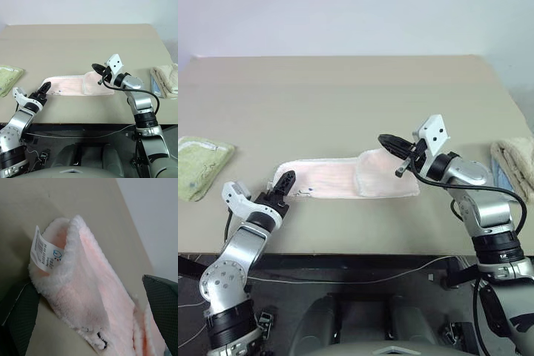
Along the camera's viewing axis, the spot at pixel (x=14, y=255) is 3.3 inches out.
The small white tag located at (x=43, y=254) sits 3.3 inches from the camera.
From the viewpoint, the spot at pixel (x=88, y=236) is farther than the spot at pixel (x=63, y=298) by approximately 2.4 inches.
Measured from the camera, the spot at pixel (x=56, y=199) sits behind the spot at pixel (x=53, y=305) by 2.2 inches.
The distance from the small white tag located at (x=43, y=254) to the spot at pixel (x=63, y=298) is 1.1 inches.
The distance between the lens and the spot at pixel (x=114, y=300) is 7.3 inches.
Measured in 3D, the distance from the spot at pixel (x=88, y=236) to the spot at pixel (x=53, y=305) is 3.2 inches.
